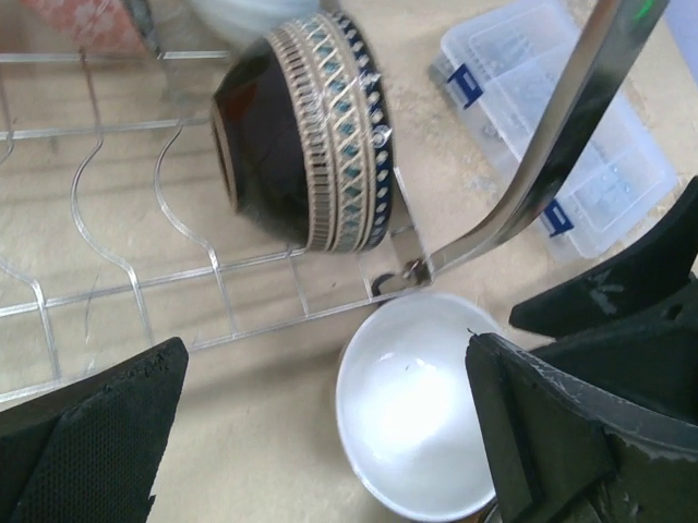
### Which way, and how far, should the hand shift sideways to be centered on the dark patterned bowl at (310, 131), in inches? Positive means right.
-0.4

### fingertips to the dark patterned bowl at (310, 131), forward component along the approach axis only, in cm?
7.4

